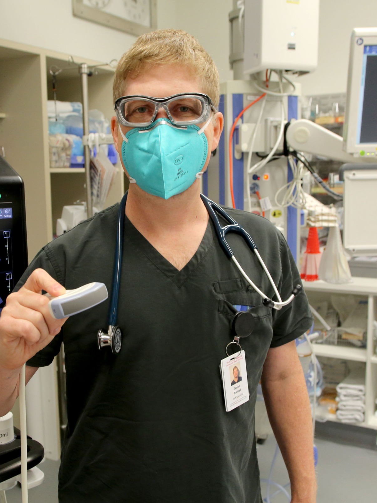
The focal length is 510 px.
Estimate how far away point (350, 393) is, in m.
3.086
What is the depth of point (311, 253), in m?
3.041
